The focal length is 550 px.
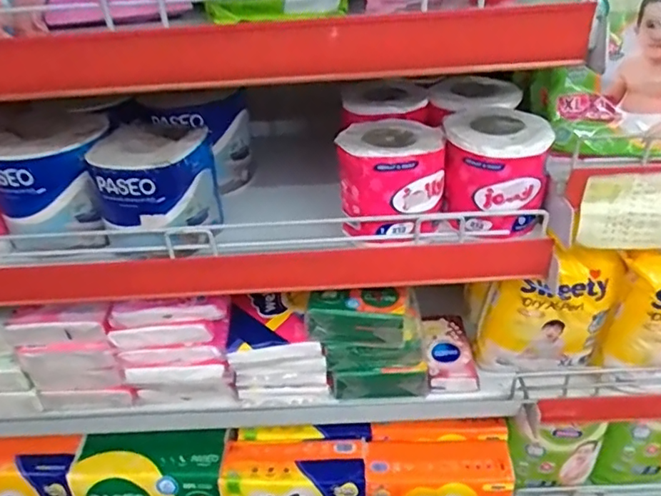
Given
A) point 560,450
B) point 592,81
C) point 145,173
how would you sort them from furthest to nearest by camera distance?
point 560,450, point 592,81, point 145,173

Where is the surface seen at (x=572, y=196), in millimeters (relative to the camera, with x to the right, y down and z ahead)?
(211, -45, 478)

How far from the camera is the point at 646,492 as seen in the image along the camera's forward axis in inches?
28.76

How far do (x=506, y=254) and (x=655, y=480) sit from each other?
470 millimetres

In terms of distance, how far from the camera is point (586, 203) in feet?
1.577

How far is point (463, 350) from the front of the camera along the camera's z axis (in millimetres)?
632

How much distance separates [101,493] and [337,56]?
1.940 feet

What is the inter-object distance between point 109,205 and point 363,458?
418mm

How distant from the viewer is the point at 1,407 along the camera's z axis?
2.015 feet

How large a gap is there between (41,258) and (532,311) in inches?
18.72

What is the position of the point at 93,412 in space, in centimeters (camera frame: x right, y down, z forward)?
(-26.8, 18.6, 62.2)

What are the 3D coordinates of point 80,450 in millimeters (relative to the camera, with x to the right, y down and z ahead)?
(-310, 251, 680)

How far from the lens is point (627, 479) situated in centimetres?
73.4

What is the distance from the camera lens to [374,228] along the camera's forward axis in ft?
1.608

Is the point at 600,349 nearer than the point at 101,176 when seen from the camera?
No

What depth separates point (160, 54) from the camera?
0.390 metres

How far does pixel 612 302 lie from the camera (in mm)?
560

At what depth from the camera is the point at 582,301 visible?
0.548 meters

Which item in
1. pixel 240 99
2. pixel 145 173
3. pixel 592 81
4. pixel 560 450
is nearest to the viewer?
pixel 145 173

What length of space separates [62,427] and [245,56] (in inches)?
19.14

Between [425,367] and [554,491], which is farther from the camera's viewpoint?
[554,491]

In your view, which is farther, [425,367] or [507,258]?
[425,367]

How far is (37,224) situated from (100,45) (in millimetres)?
207
